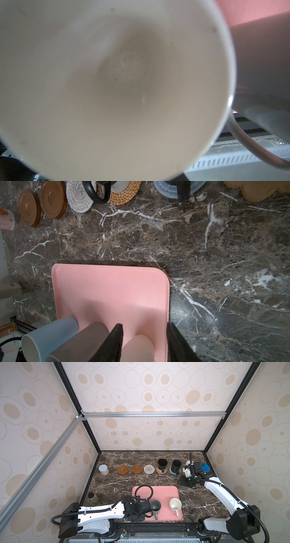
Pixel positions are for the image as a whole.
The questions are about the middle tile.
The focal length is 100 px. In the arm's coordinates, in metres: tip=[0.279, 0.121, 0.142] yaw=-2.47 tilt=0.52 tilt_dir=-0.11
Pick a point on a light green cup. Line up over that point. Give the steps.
Light green cup: pixel (47, 337)
Where the gripper would land: (166, 290)
Error right in the image ~ -0.282 m
Error up in the image ~ -0.123 m
Image right, in the arm's axes = (cos(yaw), sin(yaw)) = (cos(-2.47), sin(-2.47)) = (-0.783, -0.622)
Image up, in the arm's axes = (-sin(yaw), cos(yaw)) = (0.622, -0.783)
Move = error right * image right + error up * image up = -0.282 * (-0.783, -0.622) + (-0.123) * (0.622, -0.783) = (0.144, 0.272) m
Goal = tip + move = (0.279, 0.121) + (0.144, 0.272) = (0.423, 0.393) m
Length of the move = sqrt(0.144**2 + 0.272**2) = 0.308 m
Lined up already (within 0.02 m)? 0.308 >= 0.02, so no
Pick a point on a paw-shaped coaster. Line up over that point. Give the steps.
Paw-shaped coaster: pixel (254, 192)
Where the gripper would land: (166, 290)
Error right in the image ~ 0.123 m
Error up in the image ~ 0.153 m
Image right, in the arm's axes = (cos(yaw), sin(yaw)) = (cos(-2.47), sin(-2.47)) = (-0.783, -0.622)
Image up, in the arm's axes = (-sin(yaw), cos(yaw)) = (0.622, -0.783)
Move = error right * image right + error up * image up = 0.123 * (-0.783, -0.622) + 0.153 * (0.622, -0.783) = (-0.001, -0.196) m
Goal = tip + move = (0.279, 0.121) + (-0.001, -0.196) = (0.278, -0.075) m
Length of the move = sqrt((-0.001)**2 + (-0.196)**2) = 0.196 m
Lined up already (within 0.02 m)? 0.196 >= 0.02, so no
